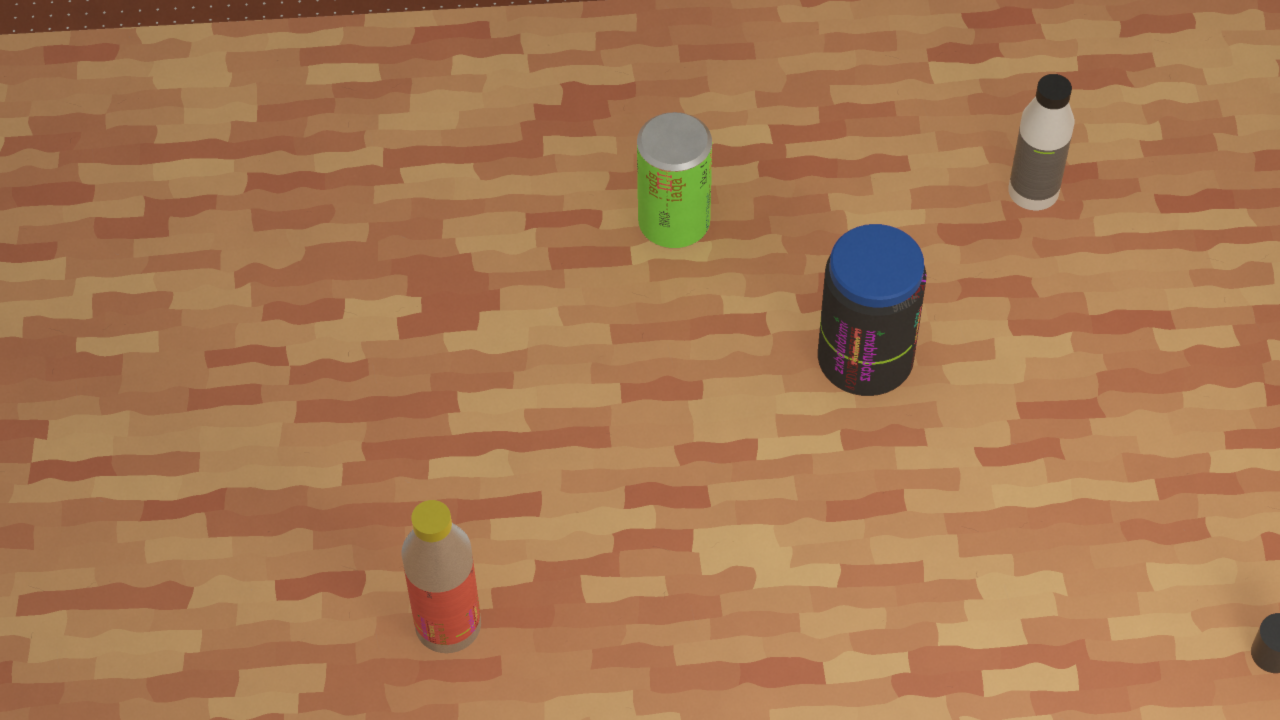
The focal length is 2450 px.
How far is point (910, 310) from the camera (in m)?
2.042
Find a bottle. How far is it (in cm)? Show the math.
Pixel: (1042, 145)
Opposite edges: (1018, 137), (1068, 147)
Apparent size = √((1068 − 1018)² + (147 − 137)²) = 51 px
Physical size ≈ 4.5 cm
Distance = focal length × physical size ÷ apparent size = 2450 × 4.5 ÷ 51 = 216.2 cm
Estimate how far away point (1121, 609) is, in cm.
202.2
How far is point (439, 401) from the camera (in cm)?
214.1
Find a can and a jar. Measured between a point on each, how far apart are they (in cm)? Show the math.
Can: at (674, 179), depth ≈ 214.0 cm
Jar: at (871, 309), depth ≈ 203.0 cm
Gap in the image plane ≈ 19.9 cm
Depth gap = 214.0 − 203.0 = 11.0 cm
Total distance = √(gap in the image plane² + depth gap²) = √(19.9² + 11.0²) = 22.7 cm
